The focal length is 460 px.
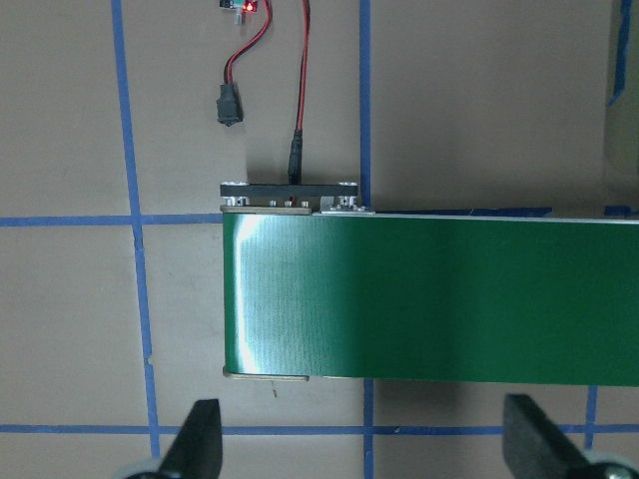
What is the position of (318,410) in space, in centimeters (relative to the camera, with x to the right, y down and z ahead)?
(-0.5, 18.7, 51.2)

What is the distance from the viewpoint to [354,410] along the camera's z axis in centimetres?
51.0

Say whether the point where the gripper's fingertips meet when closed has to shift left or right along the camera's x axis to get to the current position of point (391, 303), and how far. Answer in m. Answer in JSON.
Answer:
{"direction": "right", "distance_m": 0.050}

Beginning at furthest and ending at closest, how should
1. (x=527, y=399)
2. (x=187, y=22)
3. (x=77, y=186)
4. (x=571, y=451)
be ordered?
(x=77, y=186) → (x=187, y=22) → (x=527, y=399) → (x=571, y=451)

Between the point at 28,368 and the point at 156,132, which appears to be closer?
the point at 156,132

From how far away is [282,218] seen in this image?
40.5cm

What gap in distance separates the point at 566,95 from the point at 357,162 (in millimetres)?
211

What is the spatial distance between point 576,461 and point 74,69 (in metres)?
0.519

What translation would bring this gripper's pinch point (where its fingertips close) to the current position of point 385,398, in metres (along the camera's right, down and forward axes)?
(0.057, 0.115, 0.347)

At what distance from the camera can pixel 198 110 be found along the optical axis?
0.464m

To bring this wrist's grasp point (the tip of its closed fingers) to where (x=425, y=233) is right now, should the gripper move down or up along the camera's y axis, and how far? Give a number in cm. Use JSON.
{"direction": "up", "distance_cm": 6.5}

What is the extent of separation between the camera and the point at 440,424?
0.510 metres

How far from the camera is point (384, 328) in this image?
16.38 inches

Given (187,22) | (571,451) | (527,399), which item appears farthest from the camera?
(187,22)

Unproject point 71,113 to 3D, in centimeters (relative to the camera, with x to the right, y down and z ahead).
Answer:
(-25.4, -13.0, 46.9)

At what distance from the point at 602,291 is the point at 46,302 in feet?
1.820

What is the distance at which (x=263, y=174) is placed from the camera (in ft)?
1.548

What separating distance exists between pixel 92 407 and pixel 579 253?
0.528 metres

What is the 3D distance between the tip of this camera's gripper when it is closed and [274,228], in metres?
0.262

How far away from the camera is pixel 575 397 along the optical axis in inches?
19.59

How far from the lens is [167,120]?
0.466 m

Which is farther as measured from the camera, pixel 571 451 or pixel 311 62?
pixel 311 62

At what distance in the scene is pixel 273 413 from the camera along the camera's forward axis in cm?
51.5

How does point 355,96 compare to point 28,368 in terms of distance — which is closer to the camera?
point 355,96

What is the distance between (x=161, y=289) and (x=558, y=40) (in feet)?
1.544

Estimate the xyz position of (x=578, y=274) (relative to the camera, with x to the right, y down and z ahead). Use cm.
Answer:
(22.3, 2.9, 40.3)

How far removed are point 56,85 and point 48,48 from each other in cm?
3.6
